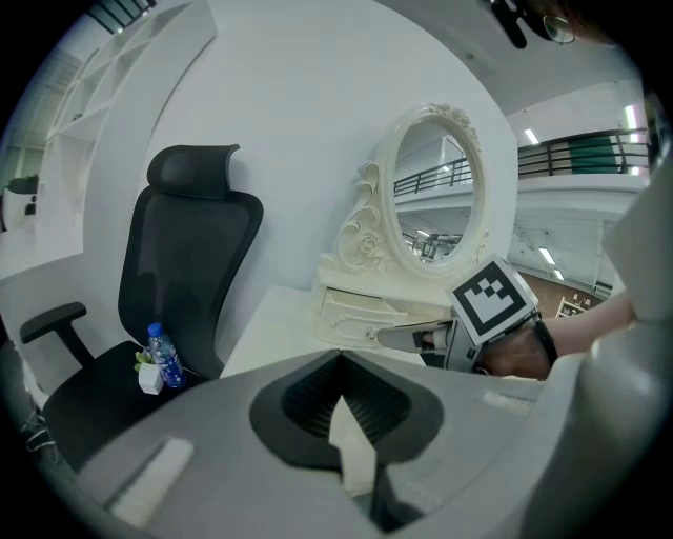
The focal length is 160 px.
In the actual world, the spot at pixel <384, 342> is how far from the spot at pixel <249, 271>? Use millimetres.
Roughly 469mm.

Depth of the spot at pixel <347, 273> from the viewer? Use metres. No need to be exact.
Roughly 0.46m.

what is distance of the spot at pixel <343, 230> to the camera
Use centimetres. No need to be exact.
Roughly 43cm.

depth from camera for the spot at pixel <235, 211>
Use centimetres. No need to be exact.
Roughly 36cm.

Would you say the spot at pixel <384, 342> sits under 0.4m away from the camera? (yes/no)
Yes.

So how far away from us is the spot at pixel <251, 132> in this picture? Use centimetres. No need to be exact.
Roughly 39cm.

